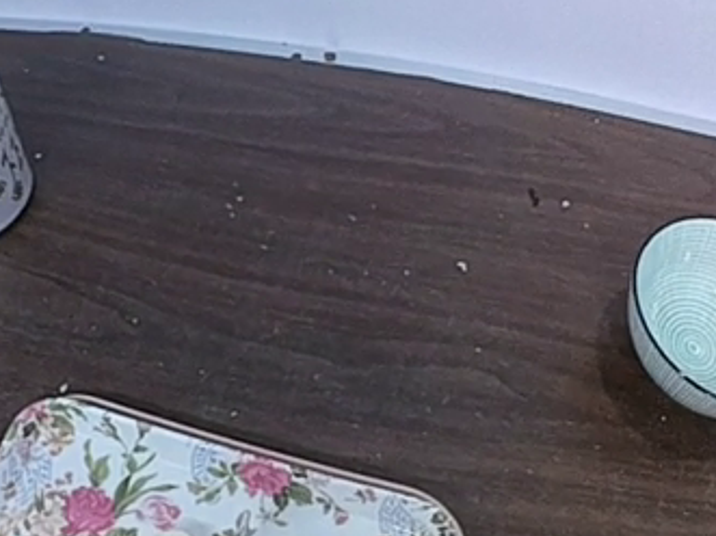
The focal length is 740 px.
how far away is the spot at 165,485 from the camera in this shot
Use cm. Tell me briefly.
Relative to the camera, the spot at 165,485 sits at a depth of 31.8cm.
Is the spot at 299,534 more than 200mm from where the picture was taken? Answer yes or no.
Yes
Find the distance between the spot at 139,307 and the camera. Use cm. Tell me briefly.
The camera sees the spot at 139,307 at a depth of 38.4cm.
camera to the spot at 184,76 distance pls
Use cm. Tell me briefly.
The camera is separated from the spot at 184,76 by 50.5cm.
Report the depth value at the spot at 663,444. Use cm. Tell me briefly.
In camera coordinates, the spot at 663,444 has a depth of 35.1cm.
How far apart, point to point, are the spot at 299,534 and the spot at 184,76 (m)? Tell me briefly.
The estimated distance from the spot at 184,76 to the spot at 299,534 is 0.337m.
